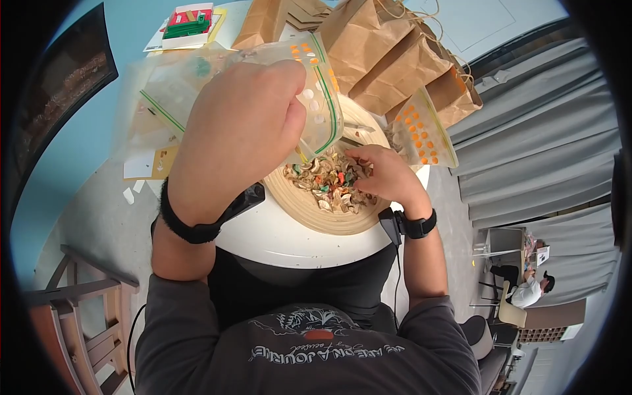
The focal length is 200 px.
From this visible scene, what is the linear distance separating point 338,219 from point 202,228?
239mm

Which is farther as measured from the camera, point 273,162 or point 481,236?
point 481,236

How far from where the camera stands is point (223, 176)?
0.117m

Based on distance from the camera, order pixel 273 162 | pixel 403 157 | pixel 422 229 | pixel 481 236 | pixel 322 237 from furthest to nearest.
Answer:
pixel 481 236 > pixel 403 157 > pixel 322 237 > pixel 422 229 > pixel 273 162

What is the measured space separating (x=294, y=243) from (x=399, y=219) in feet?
0.605

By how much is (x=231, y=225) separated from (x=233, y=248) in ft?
0.120

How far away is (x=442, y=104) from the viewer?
0.350 metres

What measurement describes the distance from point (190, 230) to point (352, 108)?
0.398 m

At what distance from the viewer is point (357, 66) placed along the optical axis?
0.355 meters

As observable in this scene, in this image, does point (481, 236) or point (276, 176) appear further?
point (481, 236)

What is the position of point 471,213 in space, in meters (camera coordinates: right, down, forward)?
(1.860, 0.161, 1.925)

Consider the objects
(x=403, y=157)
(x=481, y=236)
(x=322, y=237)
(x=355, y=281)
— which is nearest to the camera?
(x=322, y=237)

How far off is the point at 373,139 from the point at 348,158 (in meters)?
0.090

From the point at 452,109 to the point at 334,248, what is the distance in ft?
1.345

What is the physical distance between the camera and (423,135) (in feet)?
1.209

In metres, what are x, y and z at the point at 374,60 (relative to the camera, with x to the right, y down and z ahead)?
(0.117, -0.291, 0.336)

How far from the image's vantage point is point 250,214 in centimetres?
31.4

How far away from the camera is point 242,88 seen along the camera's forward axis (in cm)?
10.0

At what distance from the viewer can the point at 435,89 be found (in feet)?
1.156

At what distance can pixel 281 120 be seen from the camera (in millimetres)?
122

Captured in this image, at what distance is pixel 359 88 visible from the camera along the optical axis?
0.428 m

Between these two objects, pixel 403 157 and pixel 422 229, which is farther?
pixel 403 157

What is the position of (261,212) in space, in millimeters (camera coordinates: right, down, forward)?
(-91, 20, 323)
